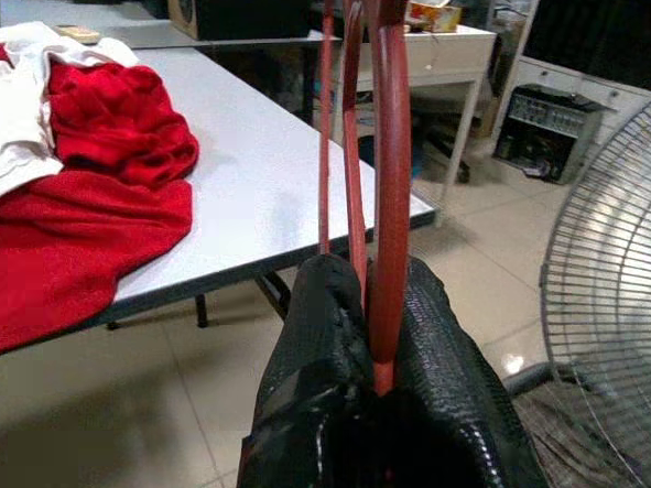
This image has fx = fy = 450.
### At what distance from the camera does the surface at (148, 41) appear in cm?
90.1 cm

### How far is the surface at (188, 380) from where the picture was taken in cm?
106.5 cm

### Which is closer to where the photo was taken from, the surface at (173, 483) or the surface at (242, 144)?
the surface at (242, 144)

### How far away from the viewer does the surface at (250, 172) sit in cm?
45.7 cm

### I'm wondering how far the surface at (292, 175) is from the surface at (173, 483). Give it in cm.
73.6 cm

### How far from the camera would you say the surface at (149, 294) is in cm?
29.8 cm

